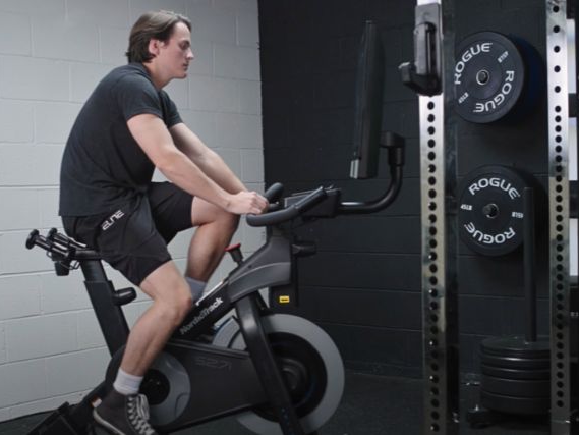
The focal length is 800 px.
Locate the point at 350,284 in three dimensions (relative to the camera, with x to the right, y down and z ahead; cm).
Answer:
(35, 38, 460)

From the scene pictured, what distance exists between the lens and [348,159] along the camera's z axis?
180 inches

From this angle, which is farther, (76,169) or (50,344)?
(50,344)

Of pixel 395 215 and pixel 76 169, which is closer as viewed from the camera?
pixel 76 169

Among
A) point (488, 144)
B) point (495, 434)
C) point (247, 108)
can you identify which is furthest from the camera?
point (247, 108)

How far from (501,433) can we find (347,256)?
4.95 feet

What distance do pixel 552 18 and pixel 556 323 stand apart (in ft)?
3.53

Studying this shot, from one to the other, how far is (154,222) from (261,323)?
563 millimetres

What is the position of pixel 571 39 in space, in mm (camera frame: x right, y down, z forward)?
(1061, -671, 3076)

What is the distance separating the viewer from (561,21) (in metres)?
2.84

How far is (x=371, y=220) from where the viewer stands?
448 cm

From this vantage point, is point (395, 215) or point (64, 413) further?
point (395, 215)

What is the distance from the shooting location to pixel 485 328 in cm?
412

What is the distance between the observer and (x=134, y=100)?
2740mm

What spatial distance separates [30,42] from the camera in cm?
376

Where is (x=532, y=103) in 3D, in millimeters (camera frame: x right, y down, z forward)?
(1128, -529, 3783)

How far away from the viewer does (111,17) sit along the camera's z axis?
4.12 m

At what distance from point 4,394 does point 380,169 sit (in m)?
2.26

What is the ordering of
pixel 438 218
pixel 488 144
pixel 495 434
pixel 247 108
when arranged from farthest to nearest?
pixel 247 108
pixel 488 144
pixel 495 434
pixel 438 218

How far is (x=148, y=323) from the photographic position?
9.30 feet

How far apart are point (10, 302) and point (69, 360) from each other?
1.46ft

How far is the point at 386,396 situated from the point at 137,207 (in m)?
1.79

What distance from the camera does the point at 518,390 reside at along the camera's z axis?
11.0 feet
